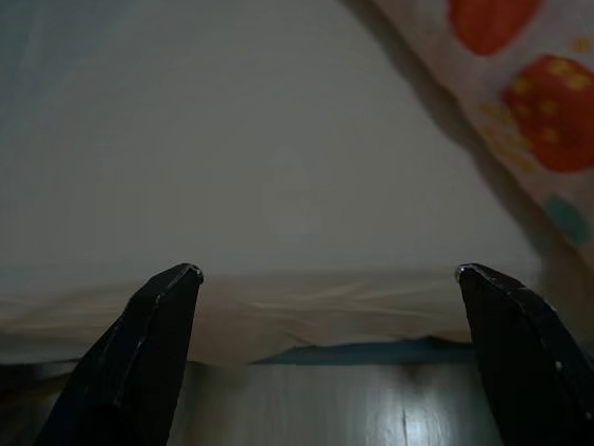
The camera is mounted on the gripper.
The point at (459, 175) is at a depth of 34.3cm.
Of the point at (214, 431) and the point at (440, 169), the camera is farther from the point at (214, 431).
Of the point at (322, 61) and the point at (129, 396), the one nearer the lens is the point at (129, 396).
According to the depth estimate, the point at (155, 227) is 37.1cm from the camera.
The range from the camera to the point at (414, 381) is 70.1cm.
